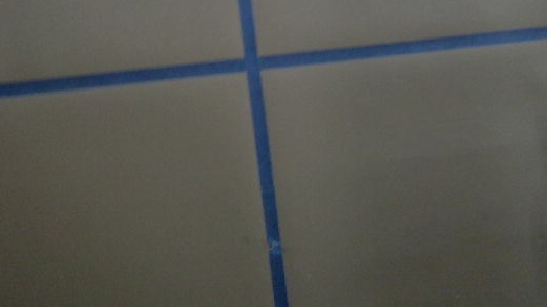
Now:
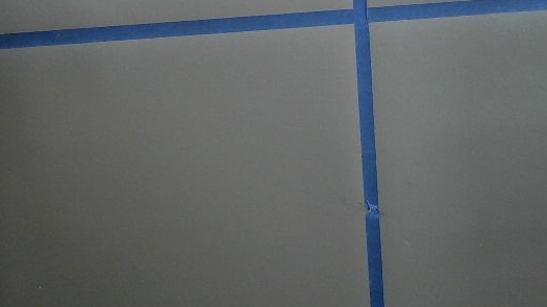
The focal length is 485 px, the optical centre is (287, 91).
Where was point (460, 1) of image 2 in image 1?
[343, 47]
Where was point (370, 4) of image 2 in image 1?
[260, 53]
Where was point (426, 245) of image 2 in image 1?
[327, 275]
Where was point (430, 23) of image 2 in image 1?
[317, 68]
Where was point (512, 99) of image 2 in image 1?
[396, 134]
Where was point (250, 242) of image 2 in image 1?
[158, 287]
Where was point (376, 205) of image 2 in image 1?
[278, 241]
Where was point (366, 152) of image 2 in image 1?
[265, 192]
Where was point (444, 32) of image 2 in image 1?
[330, 76]
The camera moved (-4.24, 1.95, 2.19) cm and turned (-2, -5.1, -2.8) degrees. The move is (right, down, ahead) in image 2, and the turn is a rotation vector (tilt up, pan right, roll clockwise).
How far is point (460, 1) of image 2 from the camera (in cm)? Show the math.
Match in image 1: (343, 47)
Lens distortion: small
Corrected for the turn = (343, 47) rotated by (2, 5.1, 2.8) degrees = (390, 33)
Shift in x = 390 − 460 = -70 px
Pixels from centre = 390 − 287 = 103 px
Depth = (focal length × move right − pixels from centre × move ahead) ÷ shift = (485 × (-4.24) − 103 × 2.19) ÷ (-70) = (-2056.4 − 225.57) ÷ (-70) = -2281.97 ÷ (-70) = 32.6 cm
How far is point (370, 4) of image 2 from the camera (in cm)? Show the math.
Match in image 1: (260, 53)
Lens distortion: small
Corrected for the turn = (260, 53) rotated by (2, 5.1, 2.8) degrees = (305, 36)
Shift in x = 305 − 370 = -65 px
Pixels from centre = 305 − 287 = 18 px
Depth = (focal length × move right − pixels from centre × move ahead) ÷ shift = (485 × (-4.24) − 18 × 2.19) ÷ (-65) = (-2056.4 − 39.42) ÷ (-65) = -2095.82 ÷ (-65) = 32.2 cm
